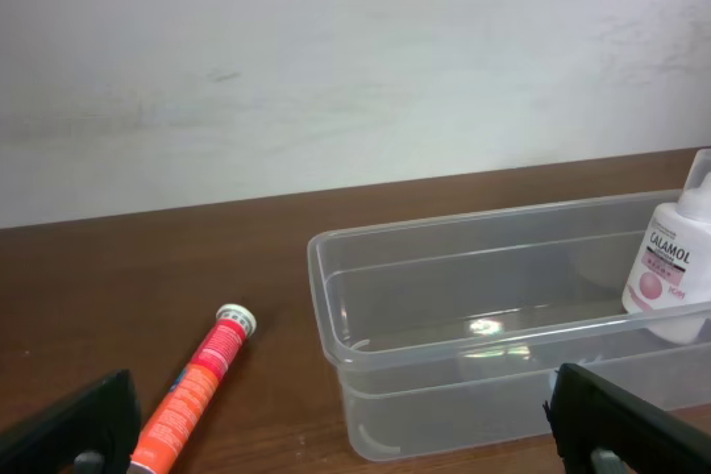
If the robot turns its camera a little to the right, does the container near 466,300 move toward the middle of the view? Yes.
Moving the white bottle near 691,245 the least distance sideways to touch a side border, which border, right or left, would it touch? Right.
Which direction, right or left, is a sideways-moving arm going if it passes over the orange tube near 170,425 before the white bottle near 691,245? Right.
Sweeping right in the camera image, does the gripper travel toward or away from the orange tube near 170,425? Away from.
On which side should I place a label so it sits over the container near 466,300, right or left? Right.
